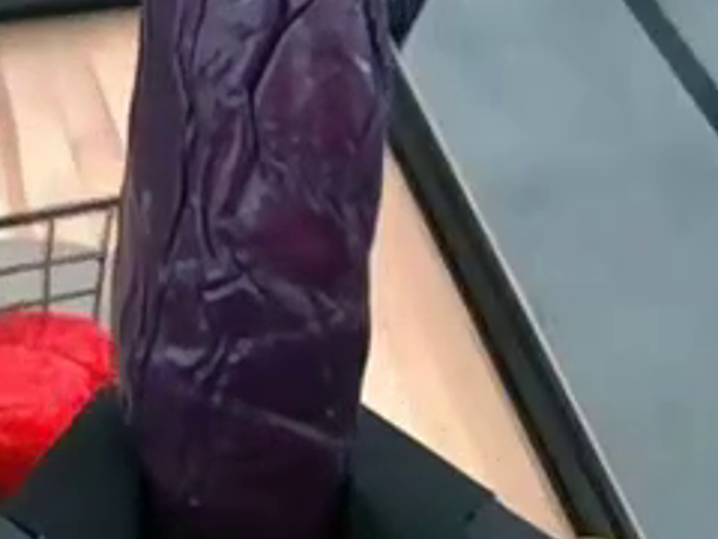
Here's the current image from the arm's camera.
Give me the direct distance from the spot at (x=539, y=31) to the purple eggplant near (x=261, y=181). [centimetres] 192.1 cm
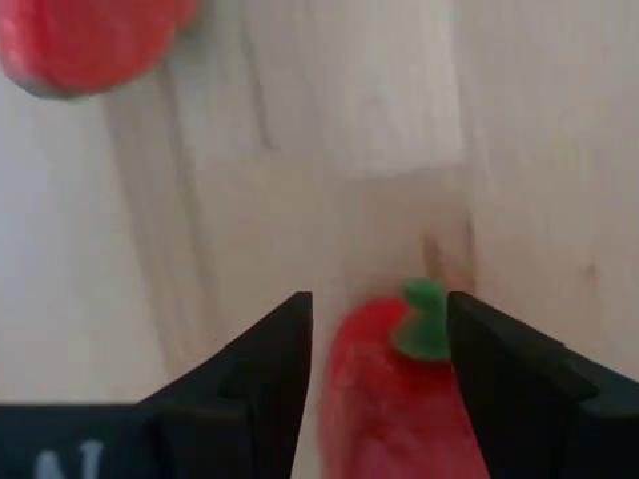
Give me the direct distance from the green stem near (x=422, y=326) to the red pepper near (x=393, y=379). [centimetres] 1.8 cm
